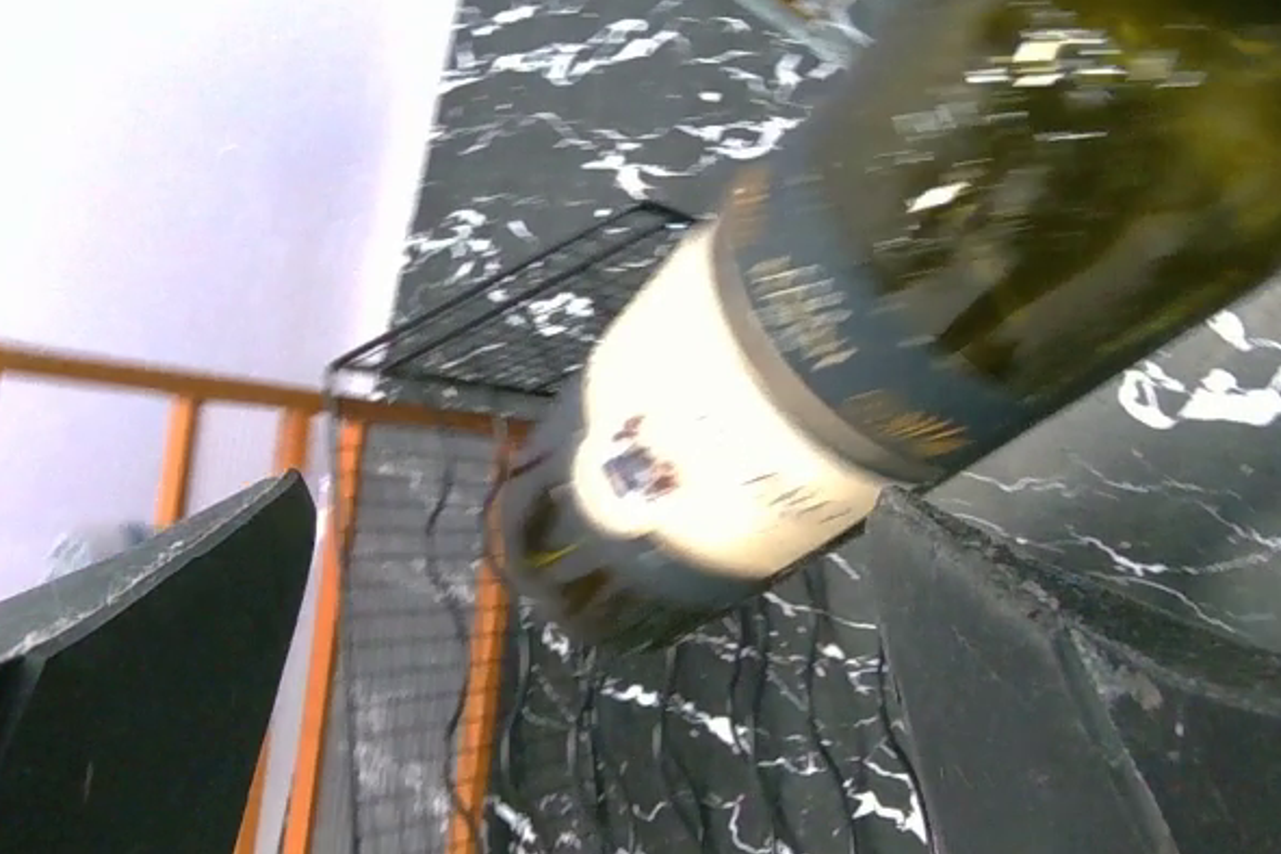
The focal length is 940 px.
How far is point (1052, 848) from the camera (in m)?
0.087
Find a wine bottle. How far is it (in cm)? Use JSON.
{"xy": [1076, 159], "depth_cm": 13.4}
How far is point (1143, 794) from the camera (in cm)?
7.3
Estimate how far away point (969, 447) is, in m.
0.168
